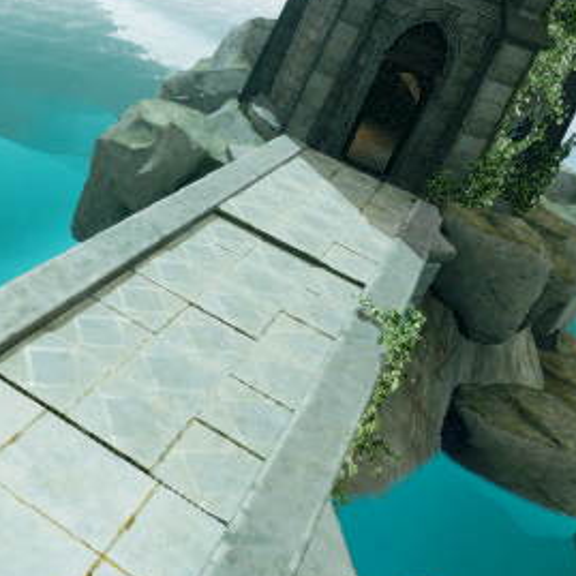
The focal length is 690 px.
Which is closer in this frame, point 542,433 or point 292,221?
point 292,221

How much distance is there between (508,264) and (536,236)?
5.34ft

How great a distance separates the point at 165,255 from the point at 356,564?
25.5ft

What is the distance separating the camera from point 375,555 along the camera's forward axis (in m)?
14.5

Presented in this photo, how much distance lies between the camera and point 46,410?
6.40m

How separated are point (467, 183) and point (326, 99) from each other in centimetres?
372

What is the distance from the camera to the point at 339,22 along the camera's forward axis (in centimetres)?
1628

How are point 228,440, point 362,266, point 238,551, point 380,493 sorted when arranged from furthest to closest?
point 380,493 > point 362,266 > point 228,440 > point 238,551

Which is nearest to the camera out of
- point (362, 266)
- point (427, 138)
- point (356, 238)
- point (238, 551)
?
point (238, 551)

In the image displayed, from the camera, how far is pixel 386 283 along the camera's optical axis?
11.7 m

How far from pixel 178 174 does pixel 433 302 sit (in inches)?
265

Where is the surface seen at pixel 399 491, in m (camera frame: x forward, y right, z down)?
(16.03, 2.29, 4.48)

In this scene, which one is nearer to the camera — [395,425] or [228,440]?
[228,440]

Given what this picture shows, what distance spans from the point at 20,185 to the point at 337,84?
580 inches

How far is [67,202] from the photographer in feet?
85.6

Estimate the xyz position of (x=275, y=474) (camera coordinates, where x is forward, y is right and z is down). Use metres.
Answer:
(6.72, -0.17, 1.78)

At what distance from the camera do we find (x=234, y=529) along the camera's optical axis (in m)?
5.92

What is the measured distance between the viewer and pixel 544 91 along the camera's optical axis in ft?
55.8

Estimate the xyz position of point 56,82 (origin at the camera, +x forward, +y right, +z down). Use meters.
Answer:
(59.69, -21.31, -18.96)

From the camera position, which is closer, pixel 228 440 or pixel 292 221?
pixel 228 440

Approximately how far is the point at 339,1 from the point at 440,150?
431cm

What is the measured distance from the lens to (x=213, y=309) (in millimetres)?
9154

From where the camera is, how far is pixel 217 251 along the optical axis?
10734 millimetres
